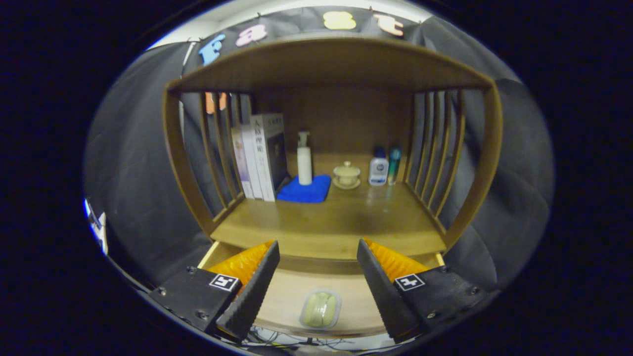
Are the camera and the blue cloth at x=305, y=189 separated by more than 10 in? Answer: Yes
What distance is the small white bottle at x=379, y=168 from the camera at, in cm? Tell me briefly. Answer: The range from the camera to the small white bottle at x=379, y=168 is 47.9 cm.
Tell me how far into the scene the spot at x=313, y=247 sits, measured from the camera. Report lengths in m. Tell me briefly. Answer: The spot at x=313, y=247 has a depth from the camera of 0.276 m.
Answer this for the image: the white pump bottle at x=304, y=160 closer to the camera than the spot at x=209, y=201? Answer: Yes
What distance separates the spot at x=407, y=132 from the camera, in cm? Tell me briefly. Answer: The spot at x=407, y=132 is at a depth of 44.4 cm.
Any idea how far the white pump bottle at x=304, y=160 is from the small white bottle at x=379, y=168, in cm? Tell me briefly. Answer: The white pump bottle at x=304, y=160 and the small white bottle at x=379, y=168 are 23.7 cm apart.
